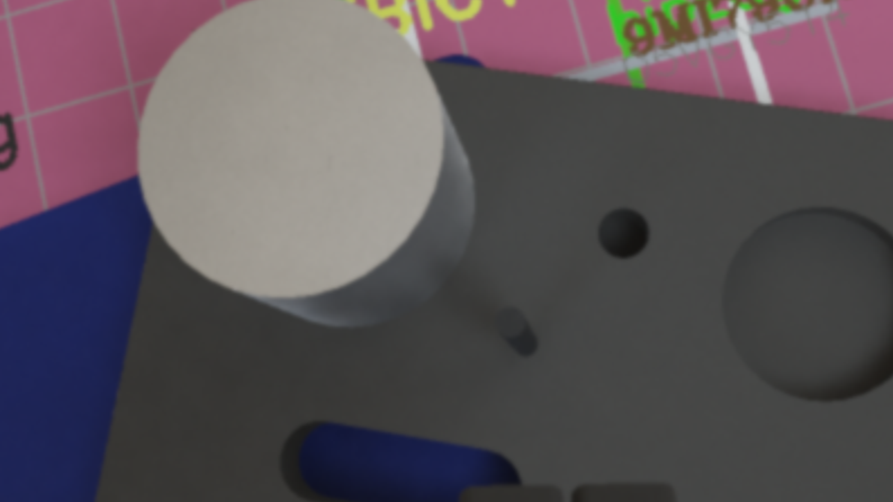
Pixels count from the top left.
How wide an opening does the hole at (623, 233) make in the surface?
1.0 centimetres
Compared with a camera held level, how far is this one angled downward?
77°
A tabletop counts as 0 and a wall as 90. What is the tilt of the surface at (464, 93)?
0°
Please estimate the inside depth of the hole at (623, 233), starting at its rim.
0.9 centimetres
